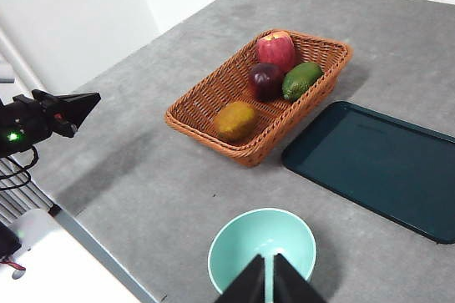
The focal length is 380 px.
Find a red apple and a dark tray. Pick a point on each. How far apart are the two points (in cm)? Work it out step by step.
Red apple: pixel (274, 47), depth ≈ 63.8 cm
Dark tray: pixel (428, 180), depth ≈ 49.1 cm
Offset in the image plane ≈ 29.9 cm
Depth offset = 63.8 - 49.1 = 14.7 cm
Straight-line distance = √(offset in the image plane² + depth offset²) = √(29.9² + 14.7²) = 33.3 cm
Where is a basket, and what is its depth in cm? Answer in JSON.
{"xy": [190, 114], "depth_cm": 62.0}
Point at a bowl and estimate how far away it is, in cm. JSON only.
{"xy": [269, 231], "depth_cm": 44.7}
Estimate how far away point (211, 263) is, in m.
0.405
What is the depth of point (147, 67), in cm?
82.1
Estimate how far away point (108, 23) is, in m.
1.381
